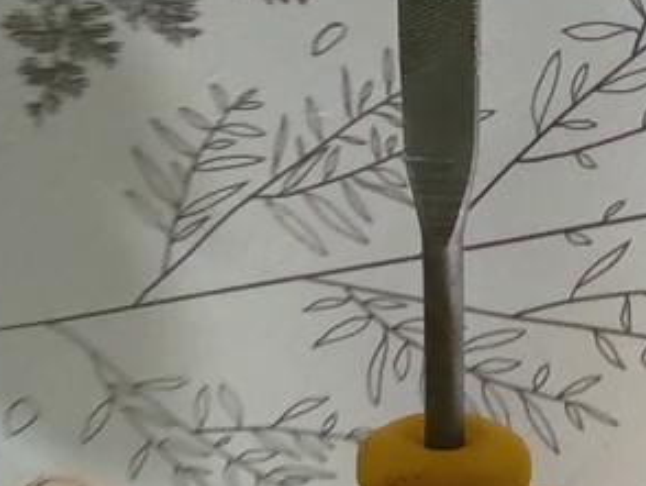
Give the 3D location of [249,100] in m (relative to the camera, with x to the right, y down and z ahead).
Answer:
(-0.009, -0.018, 0.107)

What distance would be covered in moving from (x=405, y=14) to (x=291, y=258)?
4.2cm

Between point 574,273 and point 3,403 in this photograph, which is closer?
point 574,273

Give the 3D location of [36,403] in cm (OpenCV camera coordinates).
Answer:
(-4.0, 2.3, 12.9)

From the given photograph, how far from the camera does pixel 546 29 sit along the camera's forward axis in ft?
0.31

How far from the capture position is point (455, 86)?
0.255 ft

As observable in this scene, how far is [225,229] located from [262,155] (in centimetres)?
1.1

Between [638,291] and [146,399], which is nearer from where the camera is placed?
[638,291]

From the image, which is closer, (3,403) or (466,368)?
(466,368)

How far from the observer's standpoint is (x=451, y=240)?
8.2 cm

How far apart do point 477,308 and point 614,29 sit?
0.04m

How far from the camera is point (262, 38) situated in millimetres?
104

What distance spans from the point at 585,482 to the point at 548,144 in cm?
4.4

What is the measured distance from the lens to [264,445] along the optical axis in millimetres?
120

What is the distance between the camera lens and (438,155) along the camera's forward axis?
0.08m

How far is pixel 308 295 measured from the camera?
0.11 meters

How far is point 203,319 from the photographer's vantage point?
0.12 metres
